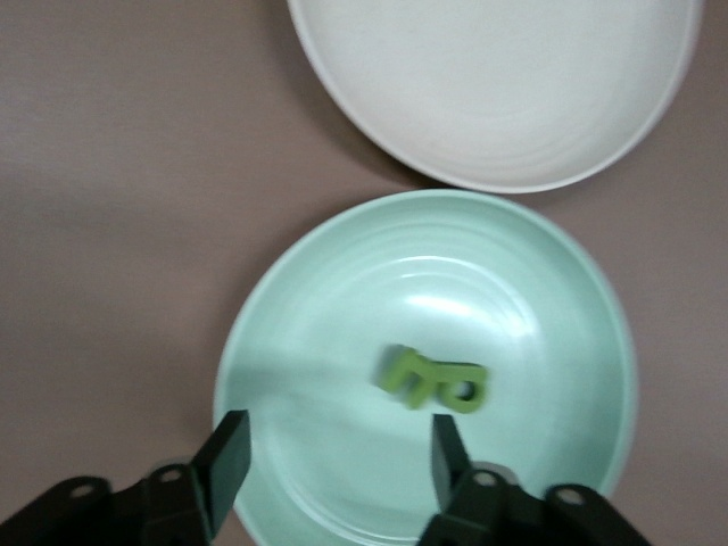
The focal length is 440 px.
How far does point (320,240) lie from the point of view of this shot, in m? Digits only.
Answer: 0.198
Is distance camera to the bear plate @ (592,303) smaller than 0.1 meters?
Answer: Can't see any bear plate
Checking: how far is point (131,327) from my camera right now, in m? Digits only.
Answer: 0.202
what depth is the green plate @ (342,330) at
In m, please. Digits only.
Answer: 0.214
